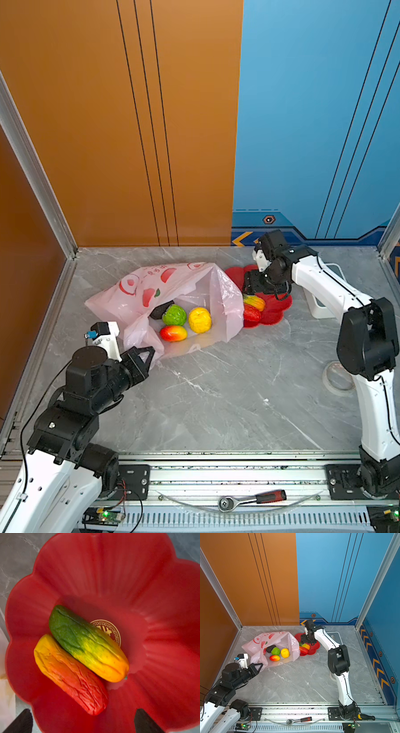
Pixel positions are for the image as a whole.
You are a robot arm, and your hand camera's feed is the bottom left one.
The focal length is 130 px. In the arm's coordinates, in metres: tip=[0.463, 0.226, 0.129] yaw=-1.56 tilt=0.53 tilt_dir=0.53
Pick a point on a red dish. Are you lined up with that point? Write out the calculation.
Red dish: pixel (178, 616)
Going straight down, the gripper lands at: (101, 681)
Gap right in the picture ~ 0.085 m
Gap up in the picture ~ 0.073 m
Picture right, in the arm's axes = (cos(yaw), sin(yaw)) = (cos(-1.56), sin(-1.56)) = (0.011, -1.000)
Picture up, in the arm's axes = (-sin(yaw), cos(yaw)) = (1.000, 0.011)
Move = gap right * picture right + gap up * picture up = 0.085 * (0.011, -1.000) + 0.073 * (1.000, 0.011) = (0.074, -0.084) m
Goal = tip + move = (0.463, 0.226) + (0.074, -0.084) = (0.537, 0.142) m
Distance to move = sqrt(0.074**2 + (-0.084)**2) = 0.112 m
Lined up (within 0.02 m)? 0.112 >= 0.02, so no
